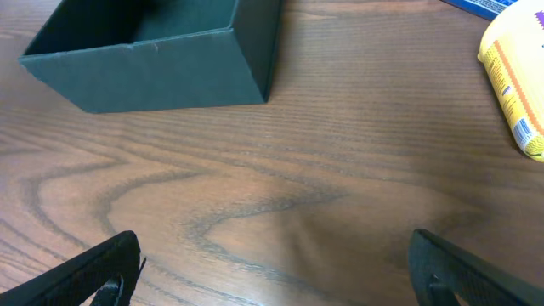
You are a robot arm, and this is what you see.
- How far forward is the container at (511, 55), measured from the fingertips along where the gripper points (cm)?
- 10.0 centimetres
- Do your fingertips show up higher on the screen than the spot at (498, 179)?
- no
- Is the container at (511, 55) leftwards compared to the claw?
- no
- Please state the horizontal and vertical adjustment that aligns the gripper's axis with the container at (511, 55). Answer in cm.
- right 14.3 centimetres, up 5.6 centimetres
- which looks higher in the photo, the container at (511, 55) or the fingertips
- the container at (511, 55)
